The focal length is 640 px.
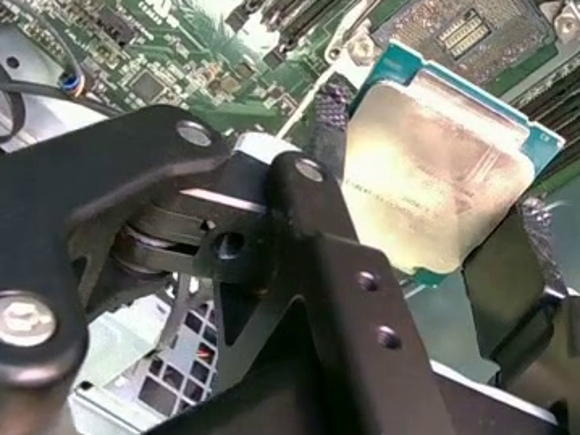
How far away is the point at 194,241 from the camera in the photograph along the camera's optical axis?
0.346 feet

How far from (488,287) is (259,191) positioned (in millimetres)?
62

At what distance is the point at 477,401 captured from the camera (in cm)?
8.6

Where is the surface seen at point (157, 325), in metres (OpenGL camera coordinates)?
(-0.053, -0.044, -0.267)

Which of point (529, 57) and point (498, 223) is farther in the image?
point (529, 57)

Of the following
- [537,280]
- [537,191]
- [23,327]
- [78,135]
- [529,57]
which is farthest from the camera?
[537,191]

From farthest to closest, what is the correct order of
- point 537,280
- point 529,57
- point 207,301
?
point 207,301
point 529,57
point 537,280

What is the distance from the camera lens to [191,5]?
0.898 feet

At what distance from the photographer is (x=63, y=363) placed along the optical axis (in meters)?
0.06

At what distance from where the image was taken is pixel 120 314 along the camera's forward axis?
26.6 centimetres

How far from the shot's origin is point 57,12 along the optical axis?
0.28m

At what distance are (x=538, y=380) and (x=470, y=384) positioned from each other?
28 mm

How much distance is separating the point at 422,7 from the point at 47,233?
0.708ft

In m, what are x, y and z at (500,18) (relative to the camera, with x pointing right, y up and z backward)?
(0.086, 0.081, -0.255)

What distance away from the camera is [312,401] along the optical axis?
0.07m

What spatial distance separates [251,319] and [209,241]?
0.047ft

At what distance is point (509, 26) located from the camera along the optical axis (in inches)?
10.06

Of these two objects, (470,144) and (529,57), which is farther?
(529,57)

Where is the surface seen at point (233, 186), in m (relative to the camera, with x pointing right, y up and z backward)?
(-0.009, 0.005, -0.109)

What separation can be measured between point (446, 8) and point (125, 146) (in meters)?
0.20

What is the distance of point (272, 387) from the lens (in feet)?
0.24

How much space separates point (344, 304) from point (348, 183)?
0.07m

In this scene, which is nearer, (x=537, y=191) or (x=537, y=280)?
(x=537, y=280)
